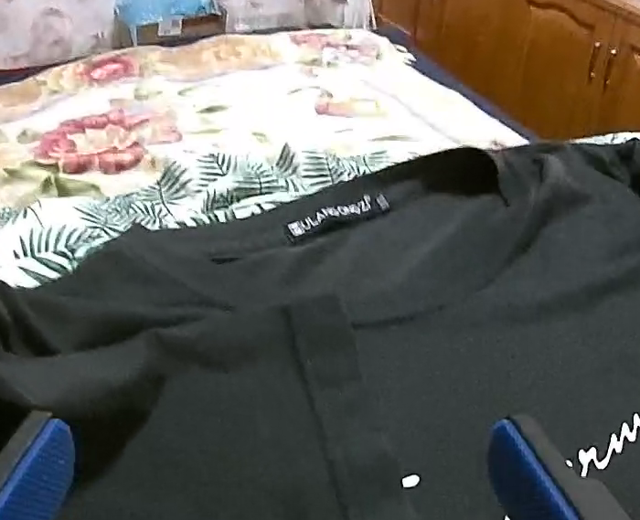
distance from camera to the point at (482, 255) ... 0.275 meters.
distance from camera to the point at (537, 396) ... 0.214 meters.
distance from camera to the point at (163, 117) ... 0.991 meters.
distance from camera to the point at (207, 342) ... 0.215 meters.
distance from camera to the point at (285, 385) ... 0.208 meters.
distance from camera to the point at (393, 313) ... 0.242 meters.
